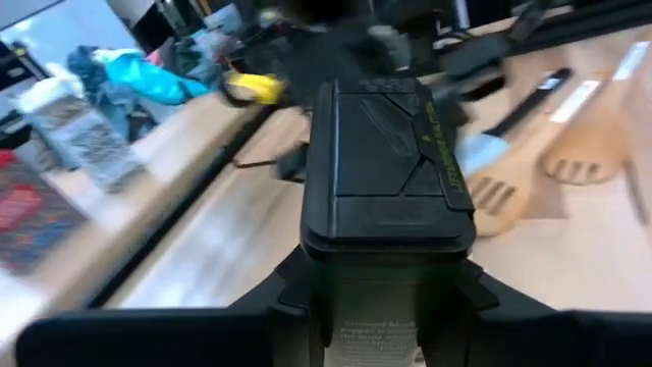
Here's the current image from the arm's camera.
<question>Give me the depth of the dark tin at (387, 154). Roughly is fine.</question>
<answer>about 7cm</answer>
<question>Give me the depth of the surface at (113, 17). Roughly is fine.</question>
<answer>about 376cm</answer>
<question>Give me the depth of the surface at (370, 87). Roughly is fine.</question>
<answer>about 9cm</answer>
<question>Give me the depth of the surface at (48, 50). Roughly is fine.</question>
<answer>about 317cm</answer>
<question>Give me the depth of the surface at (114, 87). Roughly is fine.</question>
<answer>about 122cm</answer>
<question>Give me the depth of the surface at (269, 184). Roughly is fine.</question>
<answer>about 54cm</answer>
